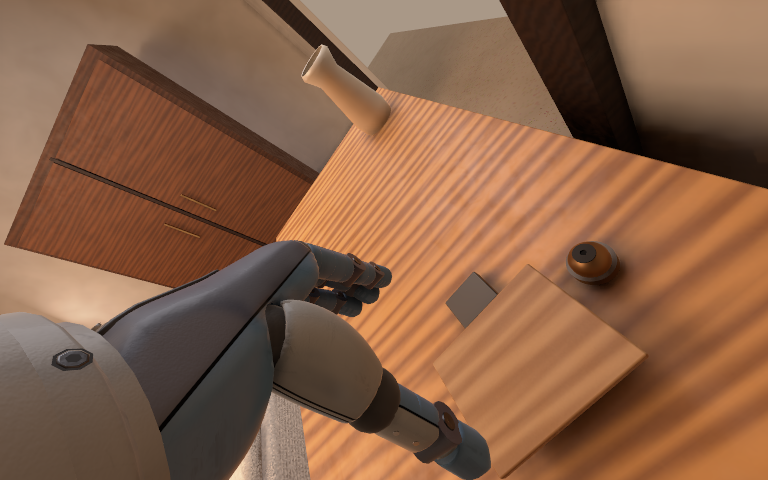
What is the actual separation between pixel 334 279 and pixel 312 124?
10.936 feet

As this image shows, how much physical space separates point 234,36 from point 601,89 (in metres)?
3.08

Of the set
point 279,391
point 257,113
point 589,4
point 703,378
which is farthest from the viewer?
point 257,113

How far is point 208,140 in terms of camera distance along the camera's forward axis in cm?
221.3

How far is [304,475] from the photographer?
47.68 inches

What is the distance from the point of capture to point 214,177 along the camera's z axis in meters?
2.36

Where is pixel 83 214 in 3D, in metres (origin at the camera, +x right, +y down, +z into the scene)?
(-2.255, -0.191, 2.162)

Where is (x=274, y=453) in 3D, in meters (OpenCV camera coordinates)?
(-0.460, 0.898, 1.211)

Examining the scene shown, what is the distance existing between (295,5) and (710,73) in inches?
79.14

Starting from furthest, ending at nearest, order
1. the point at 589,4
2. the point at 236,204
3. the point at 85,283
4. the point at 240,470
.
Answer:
the point at 85,283, the point at 236,204, the point at 240,470, the point at 589,4

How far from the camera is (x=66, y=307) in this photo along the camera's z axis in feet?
10.37

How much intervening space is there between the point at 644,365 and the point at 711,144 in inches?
16.47

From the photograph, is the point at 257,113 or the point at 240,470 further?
the point at 257,113

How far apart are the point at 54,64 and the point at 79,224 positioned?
4.157 ft

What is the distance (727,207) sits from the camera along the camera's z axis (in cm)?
24.9

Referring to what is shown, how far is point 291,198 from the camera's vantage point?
268.4 centimetres

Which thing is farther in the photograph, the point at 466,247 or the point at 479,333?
the point at 466,247

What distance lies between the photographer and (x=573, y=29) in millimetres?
376

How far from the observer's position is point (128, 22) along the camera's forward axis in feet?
7.42

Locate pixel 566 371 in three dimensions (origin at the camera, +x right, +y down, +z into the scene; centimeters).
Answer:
(15.6, 11.2, 24.6)

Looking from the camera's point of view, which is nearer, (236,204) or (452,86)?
(452,86)

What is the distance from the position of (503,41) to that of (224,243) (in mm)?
2833

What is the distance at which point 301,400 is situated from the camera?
0.248 feet
